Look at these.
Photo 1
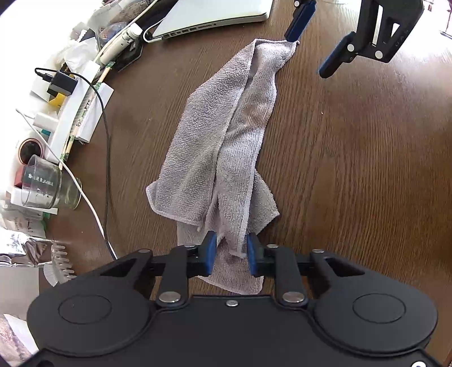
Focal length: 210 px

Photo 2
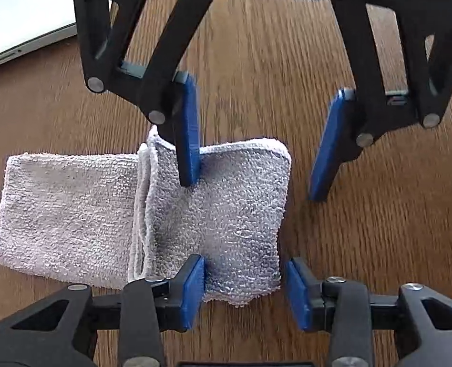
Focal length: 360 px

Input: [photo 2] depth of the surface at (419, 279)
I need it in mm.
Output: 144 mm
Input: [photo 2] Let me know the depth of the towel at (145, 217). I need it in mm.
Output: 168 mm
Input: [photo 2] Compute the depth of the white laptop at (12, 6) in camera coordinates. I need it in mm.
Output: 257 mm
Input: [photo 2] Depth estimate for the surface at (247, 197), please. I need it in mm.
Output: 151 mm
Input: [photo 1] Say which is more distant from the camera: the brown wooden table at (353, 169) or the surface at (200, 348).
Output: the brown wooden table at (353, 169)
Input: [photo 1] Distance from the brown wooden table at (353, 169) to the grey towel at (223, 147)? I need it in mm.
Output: 119 mm
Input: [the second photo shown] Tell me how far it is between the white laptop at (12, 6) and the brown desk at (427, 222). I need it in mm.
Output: 362 mm
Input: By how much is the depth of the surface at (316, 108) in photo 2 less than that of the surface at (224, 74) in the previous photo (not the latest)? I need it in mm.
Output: 37 mm
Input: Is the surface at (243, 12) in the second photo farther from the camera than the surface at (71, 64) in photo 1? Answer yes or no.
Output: no
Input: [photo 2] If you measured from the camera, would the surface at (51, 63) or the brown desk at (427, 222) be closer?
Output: the brown desk at (427, 222)
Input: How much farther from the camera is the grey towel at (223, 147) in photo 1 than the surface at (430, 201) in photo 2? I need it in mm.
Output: 40 mm
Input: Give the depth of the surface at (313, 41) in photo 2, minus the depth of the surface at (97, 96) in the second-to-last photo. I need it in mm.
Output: -121 mm
